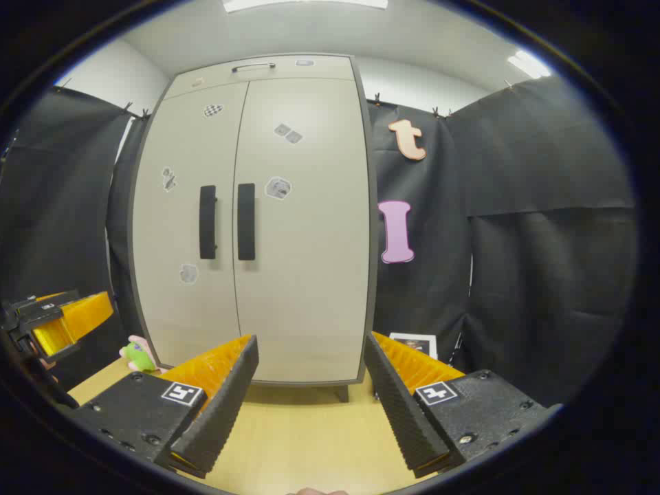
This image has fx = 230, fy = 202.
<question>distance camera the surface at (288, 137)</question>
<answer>The depth is 37.7 centimeters.</answer>
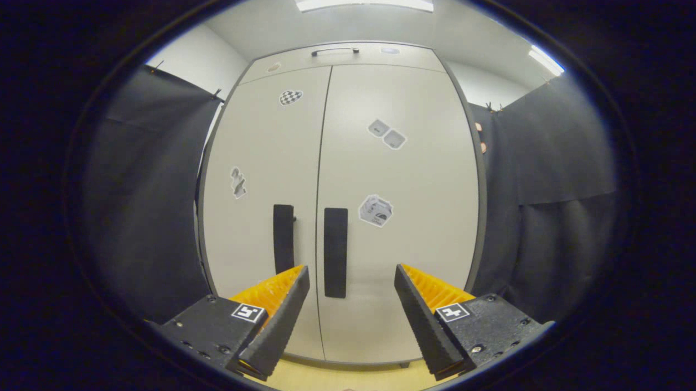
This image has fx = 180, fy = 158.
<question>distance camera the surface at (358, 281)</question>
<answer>The depth is 24.0 centimeters.</answer>
